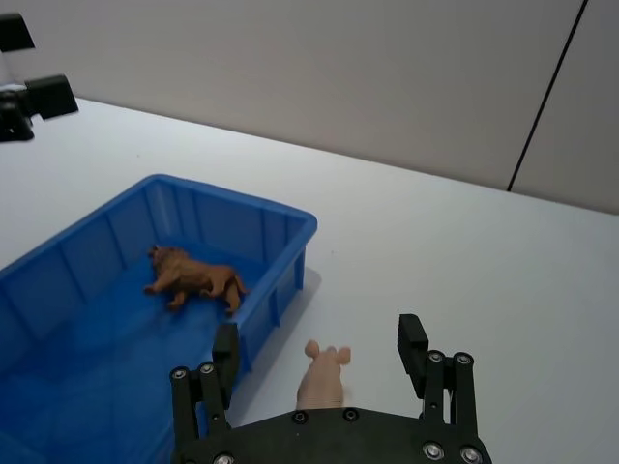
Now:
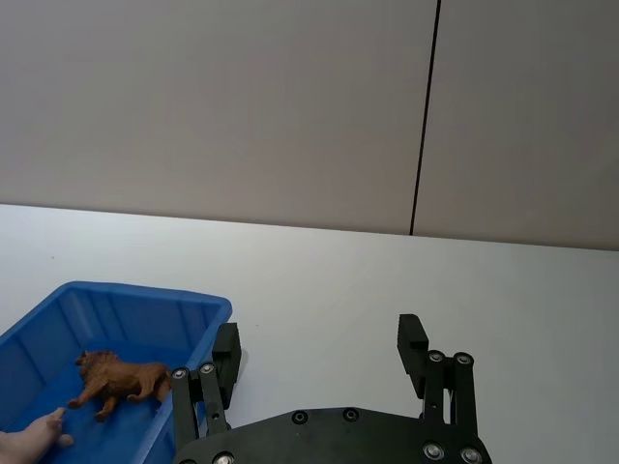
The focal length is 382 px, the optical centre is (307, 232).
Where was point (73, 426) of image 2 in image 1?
[147, 312]
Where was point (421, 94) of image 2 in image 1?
[570, 20]
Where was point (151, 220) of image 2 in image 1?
[233, 135]
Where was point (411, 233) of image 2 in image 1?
[509, 189]
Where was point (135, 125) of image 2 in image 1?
[233, 29]
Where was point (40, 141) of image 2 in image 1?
[137, 38]
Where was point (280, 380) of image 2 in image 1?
[352, 310]
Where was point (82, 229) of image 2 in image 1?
[167, 134]
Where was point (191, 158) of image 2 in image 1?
[285, 72]
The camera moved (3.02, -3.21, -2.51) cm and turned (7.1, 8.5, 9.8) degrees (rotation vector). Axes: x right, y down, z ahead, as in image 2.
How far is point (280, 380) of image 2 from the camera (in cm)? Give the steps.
In image 1: (352, 310)
Lens distortion: small
Without the rotation = (352, 310) rotated by (-7.1, -8.5, -9.8) degrees = (313, 355)
Shift in x = 313 - 280 = 33 px
Pixels from centre = 313 - 307 = 6 px
Depth = (focal length * move right - pixels from centre * move ahead) / shift = (382 * 3.02 - 6 * (-2.51)) / 33 = (1153.64 - (-15.06)) / 33 = 1168.7 / 33 = 35.4 cm
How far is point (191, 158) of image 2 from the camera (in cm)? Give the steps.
In image 1: (285, 72)
Lens distortion: small
Without the rotation = (285, 72) rotated by (-7.1, -8.5, -9.8) degrees = (207, 133)
Shift in y = 133 - 158 = -25 px
Pixels from centre = 133 - 232 = -99 px
Depth = (focal length * move down - pixels from centre * move ahead) / shift = (382 * (-3.21) - (-99) * (-2.51)) / (-25) = (-1226.22 - 248.49) / (-25) = -1474.71 / (-25) = 59.0 cm
